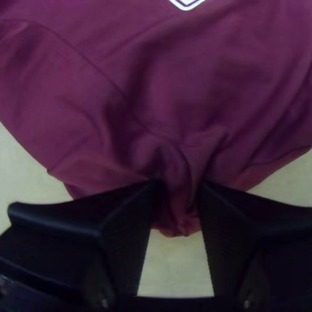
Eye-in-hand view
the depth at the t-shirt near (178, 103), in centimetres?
10.2 centimetres

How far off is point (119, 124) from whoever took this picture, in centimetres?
10.6 centimetres

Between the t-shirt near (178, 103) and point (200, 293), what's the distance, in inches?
6.1 inches

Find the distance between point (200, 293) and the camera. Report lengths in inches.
5.5 inches

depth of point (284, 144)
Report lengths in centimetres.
10.5 centimetres

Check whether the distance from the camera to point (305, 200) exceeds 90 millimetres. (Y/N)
Y

